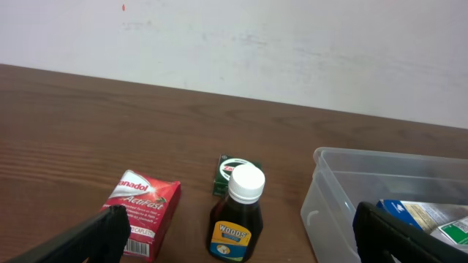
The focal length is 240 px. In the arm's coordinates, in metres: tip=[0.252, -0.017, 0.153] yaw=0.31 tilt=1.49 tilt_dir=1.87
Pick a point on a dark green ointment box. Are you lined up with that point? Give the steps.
Dark green ointment box: at (229, 161)
Where the gripper would land if it went straight down: below the picture
Offset right in the picture ≈ 0.017 m
Offset up in the picture ≈ 0.209 m
Picture right, in the arm's axes = (cos(yaw), sin(yaw)) = (cos(0.31), sin(0.31)) = (0.952, 0.305)
Picture up, in the arm's axes = (-sin(yaw), cos(yaw)) = (-0.305, 0.952)
Move = offset right × picture right + offset up × picture up = 0.017 × (0.952, 0.305) + 0.209 × (-0.305, 0.952) = (-0.048, 0.204) m
Target = tip + move = (0.252, -0.017) + (-0.048, 0.204) = (0.204, 0.187) m
Length of the move = √((-0.048)² + 0.204²) = 0.210 m
Lined up (within 0.02 m)? 0.210 ≥ 0.02, so no
